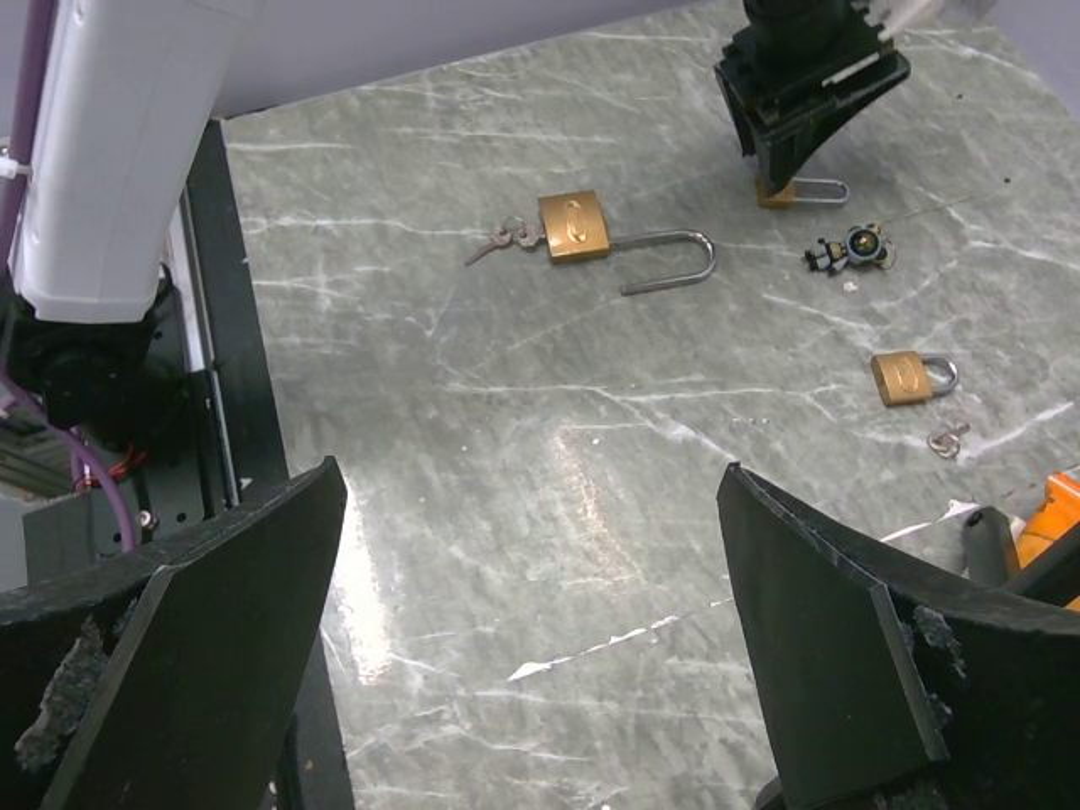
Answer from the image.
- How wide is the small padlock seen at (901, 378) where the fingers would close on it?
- My estimate is 3.7 centimeters.
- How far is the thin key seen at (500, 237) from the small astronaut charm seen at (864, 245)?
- Just about 27.7 centimeters.
